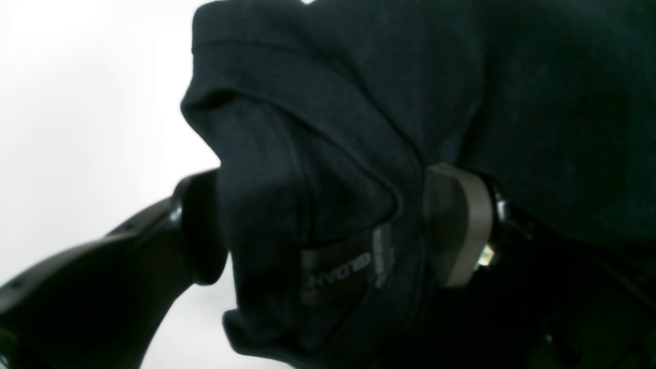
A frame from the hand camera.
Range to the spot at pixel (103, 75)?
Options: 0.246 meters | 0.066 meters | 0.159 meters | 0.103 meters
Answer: 0.159 meters
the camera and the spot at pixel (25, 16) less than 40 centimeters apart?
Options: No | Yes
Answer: Yes
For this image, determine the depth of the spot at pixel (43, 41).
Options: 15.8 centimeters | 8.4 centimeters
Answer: 15.8 centimeters
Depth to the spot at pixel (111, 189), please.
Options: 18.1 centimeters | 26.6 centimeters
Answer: 18.1 centimeters
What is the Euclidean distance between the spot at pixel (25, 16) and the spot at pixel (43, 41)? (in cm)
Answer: 1.7 centimeters
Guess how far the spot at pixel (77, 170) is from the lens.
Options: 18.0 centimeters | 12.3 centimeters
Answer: 18.0 centimeters
